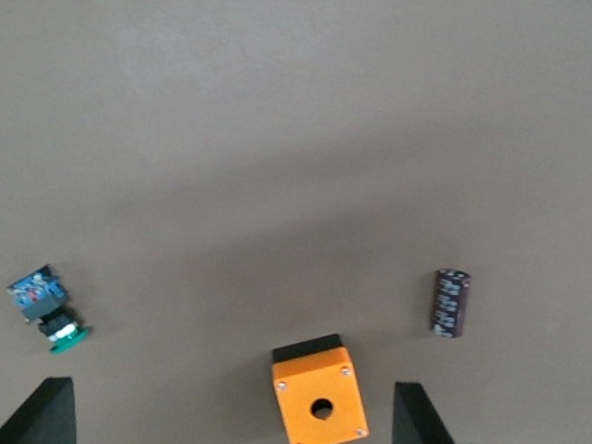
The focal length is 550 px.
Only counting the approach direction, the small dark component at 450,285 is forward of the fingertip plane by 352 millimeters.
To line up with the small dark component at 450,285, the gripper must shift right.
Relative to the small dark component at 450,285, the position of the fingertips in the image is lower.
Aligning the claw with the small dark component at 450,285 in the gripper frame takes 183 millimeters right and 67 millimeters down.
